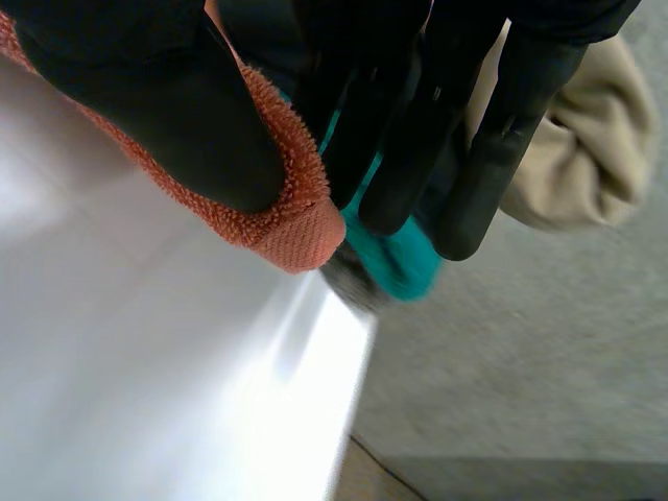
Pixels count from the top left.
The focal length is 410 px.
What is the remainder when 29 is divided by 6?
The remainder is 5.
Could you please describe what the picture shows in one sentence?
The picture shows black gripper fingers close to orange, teal and beige fabric, with a shiny white surface on one side and a grey surface on the other.
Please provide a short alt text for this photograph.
Black gripper fingers are positioned over colourful fabric beside a glossy white surface.
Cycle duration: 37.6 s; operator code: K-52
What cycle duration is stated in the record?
The stated cycle duration is 37.6 s.
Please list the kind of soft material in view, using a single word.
Fabric
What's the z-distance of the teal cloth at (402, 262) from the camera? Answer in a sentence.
The camera is 22.0 centimeters from the teal cloth at (402, 262).
